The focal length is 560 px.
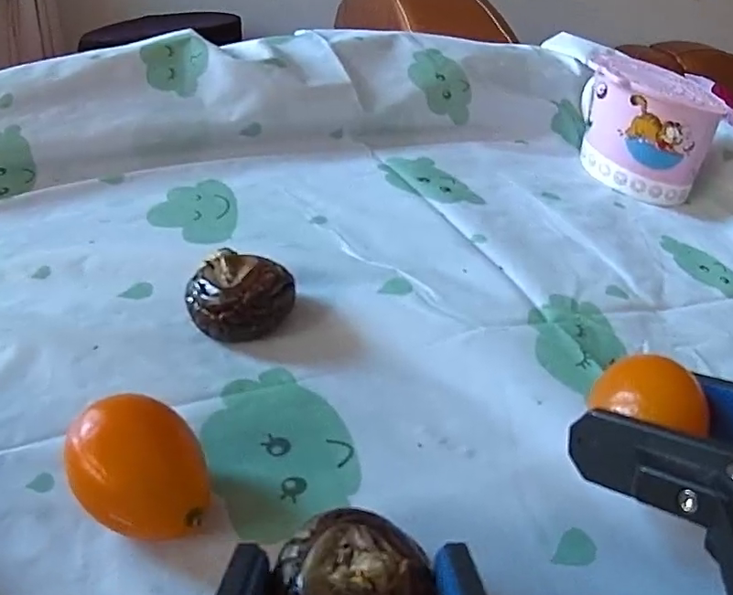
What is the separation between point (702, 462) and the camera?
97 millimetres

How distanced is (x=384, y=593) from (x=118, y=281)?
16.7 centimetres

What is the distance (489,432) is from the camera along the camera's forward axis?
164mm

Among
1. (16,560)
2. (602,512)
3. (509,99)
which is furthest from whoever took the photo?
(509,99)

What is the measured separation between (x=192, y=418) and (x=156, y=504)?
4.5cm

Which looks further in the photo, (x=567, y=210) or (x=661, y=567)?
(x=567, y=210)

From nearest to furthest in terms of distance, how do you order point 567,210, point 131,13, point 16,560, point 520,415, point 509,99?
point 16,560 → point 520,415 → point 567,210 → point 509,99 → point 131,13

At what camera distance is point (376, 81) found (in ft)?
1.162

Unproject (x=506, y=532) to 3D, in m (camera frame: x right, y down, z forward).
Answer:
(0.038, 0.061, 0.136)

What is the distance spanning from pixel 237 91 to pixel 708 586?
33.2cm

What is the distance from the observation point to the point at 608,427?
11.9 centimetres

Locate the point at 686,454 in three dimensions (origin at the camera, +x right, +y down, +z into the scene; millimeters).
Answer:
(68, 30, 101)

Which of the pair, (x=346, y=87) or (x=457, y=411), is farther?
(x=346, y=87)

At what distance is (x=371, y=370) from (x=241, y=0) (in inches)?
93.96

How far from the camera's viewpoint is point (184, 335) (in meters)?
0.187

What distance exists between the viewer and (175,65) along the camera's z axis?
0.320m

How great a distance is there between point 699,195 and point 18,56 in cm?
228.4

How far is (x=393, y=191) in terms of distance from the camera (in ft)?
0.952

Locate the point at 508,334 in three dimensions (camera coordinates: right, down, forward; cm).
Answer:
(5.1, 1.3, 19.9)

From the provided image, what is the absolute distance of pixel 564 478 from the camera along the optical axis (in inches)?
5.95

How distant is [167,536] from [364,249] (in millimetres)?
152

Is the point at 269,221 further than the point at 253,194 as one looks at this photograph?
No

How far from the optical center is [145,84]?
30.8 cm
